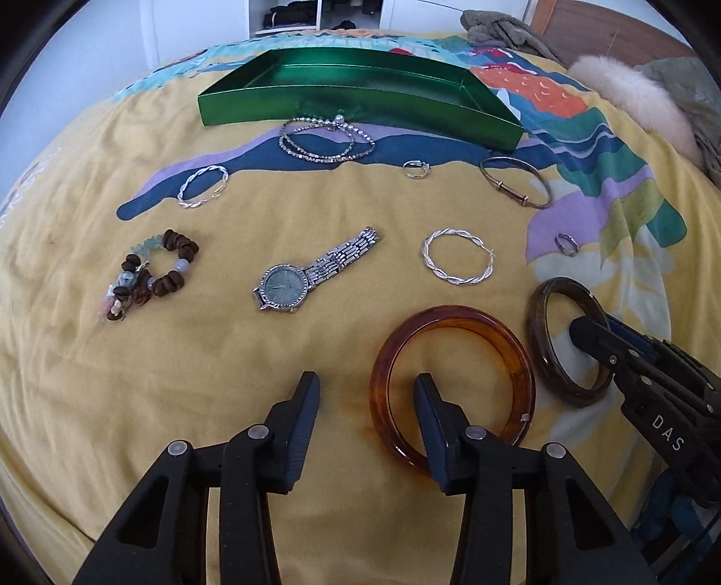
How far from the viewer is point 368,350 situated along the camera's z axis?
0.380ft

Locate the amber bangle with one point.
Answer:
(453, 383)

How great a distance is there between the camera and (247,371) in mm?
107

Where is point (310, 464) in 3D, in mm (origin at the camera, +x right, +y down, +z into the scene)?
(-22, 61, 93)

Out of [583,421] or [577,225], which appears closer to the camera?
[583,421]

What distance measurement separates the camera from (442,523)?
0.085 m

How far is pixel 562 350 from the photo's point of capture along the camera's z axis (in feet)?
0.391

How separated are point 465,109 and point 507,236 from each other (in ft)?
0.416

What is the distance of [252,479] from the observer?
56 mm

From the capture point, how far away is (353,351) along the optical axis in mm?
115

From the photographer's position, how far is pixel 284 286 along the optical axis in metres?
0.125

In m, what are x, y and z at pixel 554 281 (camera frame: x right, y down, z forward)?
(0.108, -0.014, 0.133)

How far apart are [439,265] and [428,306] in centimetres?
2.6

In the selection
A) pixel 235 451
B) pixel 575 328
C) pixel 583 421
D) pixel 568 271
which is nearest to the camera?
pixel 235 451

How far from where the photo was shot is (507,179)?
19.1 centimetres

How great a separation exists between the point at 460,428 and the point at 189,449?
85mm

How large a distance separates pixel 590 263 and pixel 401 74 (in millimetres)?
353

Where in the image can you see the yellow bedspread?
(90, 360)

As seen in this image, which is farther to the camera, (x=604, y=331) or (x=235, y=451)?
(x=604, y=331)
